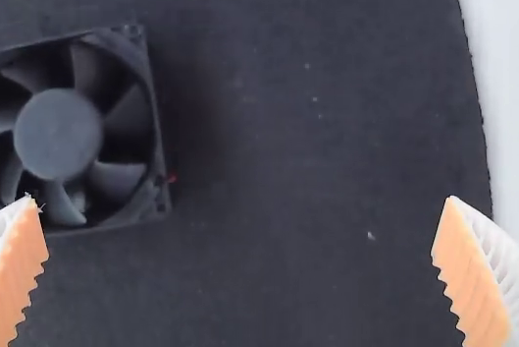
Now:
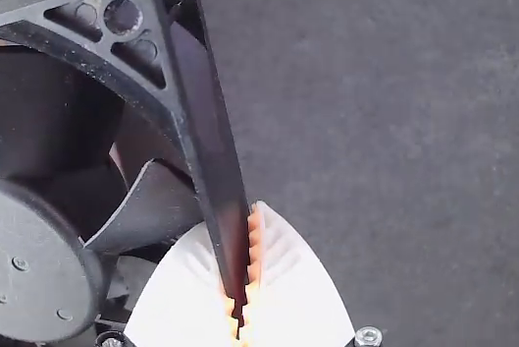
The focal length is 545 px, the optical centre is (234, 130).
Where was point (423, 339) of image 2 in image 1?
out of view
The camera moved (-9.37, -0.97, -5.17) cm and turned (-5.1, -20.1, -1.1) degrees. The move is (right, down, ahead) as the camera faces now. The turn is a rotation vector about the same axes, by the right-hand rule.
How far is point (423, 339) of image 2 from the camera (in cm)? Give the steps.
Match in image 1: out of view, so can't triangulate
Depth ≈ 33.0 cm
